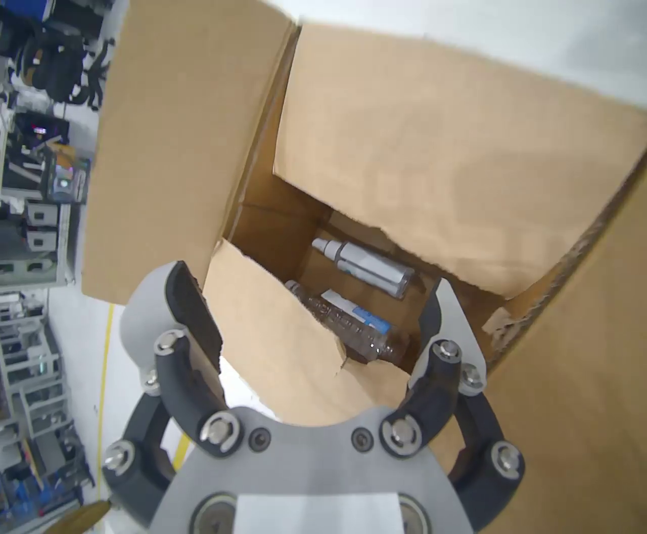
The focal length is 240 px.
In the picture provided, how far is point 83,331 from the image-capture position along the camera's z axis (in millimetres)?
2762

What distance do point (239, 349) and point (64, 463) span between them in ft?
19.315

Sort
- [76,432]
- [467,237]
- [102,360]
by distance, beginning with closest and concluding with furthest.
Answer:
1. [467,237]
2. [102,360]
3. [76,432]

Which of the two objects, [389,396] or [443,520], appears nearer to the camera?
[443,520]

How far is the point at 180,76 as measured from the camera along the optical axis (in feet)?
0.629

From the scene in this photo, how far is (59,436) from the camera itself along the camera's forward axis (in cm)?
361.7

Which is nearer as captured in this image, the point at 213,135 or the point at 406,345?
the point at 213,135

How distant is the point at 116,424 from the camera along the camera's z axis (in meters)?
2.497

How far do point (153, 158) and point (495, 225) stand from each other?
0.269 meters

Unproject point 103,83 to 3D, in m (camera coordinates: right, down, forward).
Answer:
(-1.955, -1.722, 2.039)

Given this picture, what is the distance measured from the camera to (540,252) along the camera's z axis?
12.5 centimetres

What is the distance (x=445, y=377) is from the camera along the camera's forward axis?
0.244 feet

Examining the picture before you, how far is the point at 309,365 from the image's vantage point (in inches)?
7.62

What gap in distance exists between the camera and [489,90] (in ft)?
0.409

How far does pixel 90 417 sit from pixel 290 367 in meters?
4.537

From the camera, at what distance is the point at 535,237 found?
0.124m

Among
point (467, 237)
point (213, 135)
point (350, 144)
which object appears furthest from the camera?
point (213, 135)

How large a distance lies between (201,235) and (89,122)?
3.333m

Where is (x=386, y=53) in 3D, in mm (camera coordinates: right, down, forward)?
(47, -140, 150)

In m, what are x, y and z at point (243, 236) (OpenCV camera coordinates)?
(-0.077, -0.036, 0.263)

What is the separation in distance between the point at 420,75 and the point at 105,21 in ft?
12.471

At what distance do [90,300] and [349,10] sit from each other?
135.02 inches
